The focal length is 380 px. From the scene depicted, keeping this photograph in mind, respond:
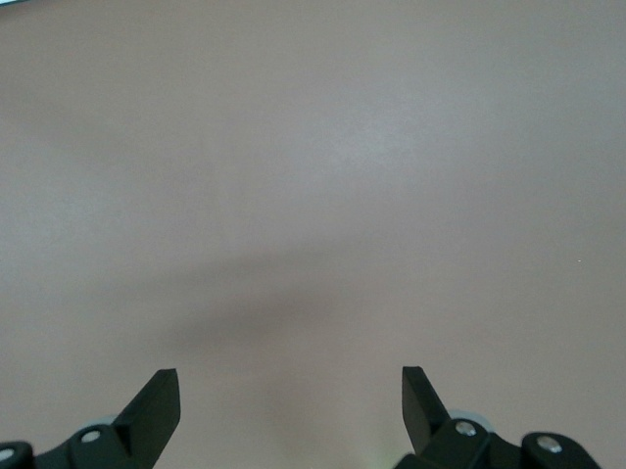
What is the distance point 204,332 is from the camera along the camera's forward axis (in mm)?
675

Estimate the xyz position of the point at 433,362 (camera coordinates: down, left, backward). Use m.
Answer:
(0.227, -0.213, -0.665)

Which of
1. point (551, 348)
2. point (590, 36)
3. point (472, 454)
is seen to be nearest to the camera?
point (472, 454)

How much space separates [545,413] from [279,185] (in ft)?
2.041

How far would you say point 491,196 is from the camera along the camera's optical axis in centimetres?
62.5

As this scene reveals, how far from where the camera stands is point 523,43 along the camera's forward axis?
589mm

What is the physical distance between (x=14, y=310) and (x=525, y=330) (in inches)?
35.74

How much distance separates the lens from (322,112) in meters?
0.620

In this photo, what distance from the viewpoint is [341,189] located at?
0.639 metres

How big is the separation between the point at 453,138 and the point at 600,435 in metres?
0.594

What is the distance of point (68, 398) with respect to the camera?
697 mm

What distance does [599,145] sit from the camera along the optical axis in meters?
0.605

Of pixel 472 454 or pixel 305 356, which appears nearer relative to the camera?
pixel 472 454

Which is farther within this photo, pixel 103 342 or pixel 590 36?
pixel 103 342

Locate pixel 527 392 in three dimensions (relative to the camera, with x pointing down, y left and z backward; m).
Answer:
(0.281, -0.381, -0.664)

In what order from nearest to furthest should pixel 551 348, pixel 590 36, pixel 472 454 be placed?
pixel 472 454, pixel 590 36, pixel 551 348

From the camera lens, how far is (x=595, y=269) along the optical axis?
2.072ft

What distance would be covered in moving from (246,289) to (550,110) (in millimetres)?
582

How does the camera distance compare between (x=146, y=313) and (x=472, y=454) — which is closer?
(x=472, y=454)

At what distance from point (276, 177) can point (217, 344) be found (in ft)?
1.030

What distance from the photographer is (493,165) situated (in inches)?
24.32

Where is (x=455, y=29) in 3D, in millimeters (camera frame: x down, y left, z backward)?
(-322, -223, -591)

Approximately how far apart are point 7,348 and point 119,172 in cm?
38.8
